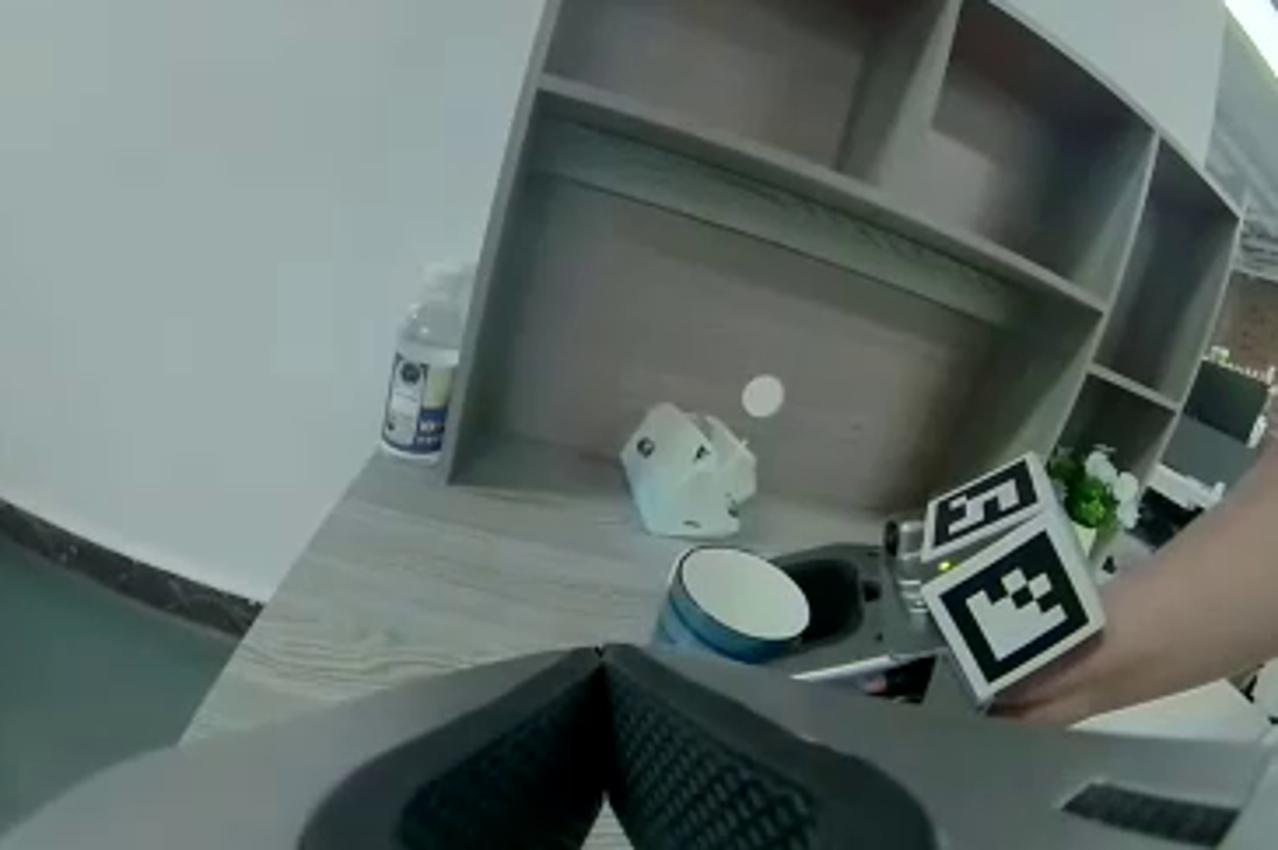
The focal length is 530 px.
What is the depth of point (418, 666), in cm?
26.7
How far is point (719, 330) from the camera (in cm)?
57.3
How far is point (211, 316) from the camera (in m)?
0.527
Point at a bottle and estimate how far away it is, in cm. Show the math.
Location: (425, 383)
Opposite edges: (409, 460), (438, 273)
Size in pixels = √((438 − 409)² + (460 − 273)²) = 189 px
True size ≈ 16.9 cm
Distance from the camera = focal length × true size ÷ size in pixels = 530 × 16.9 ÷ 189 = 47.4 cm
